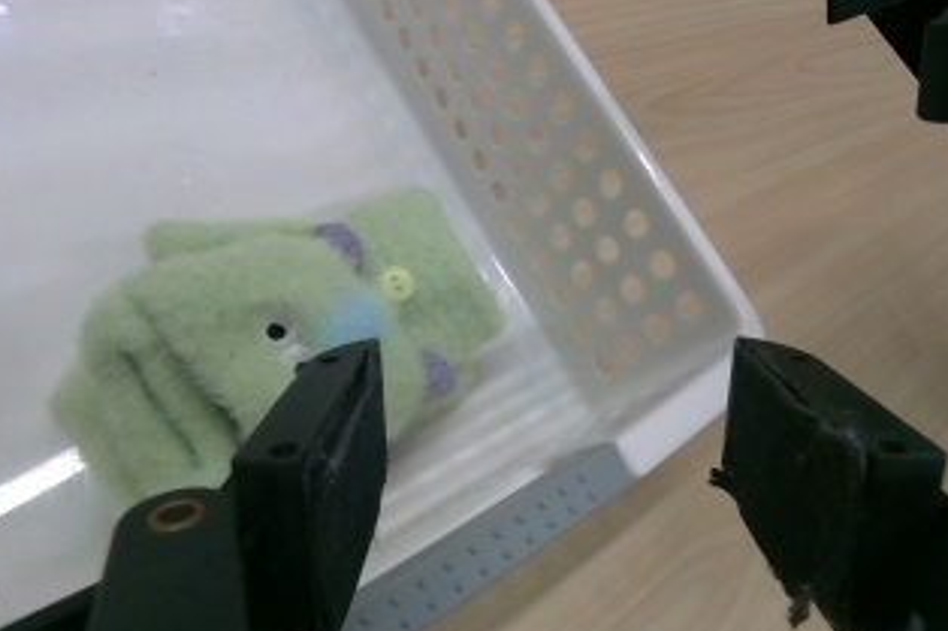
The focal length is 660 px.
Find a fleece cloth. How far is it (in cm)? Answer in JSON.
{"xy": [255, 291], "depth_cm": 15.6}
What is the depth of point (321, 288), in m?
0.17
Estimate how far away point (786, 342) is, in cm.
31.2
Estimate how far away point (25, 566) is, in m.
0.16
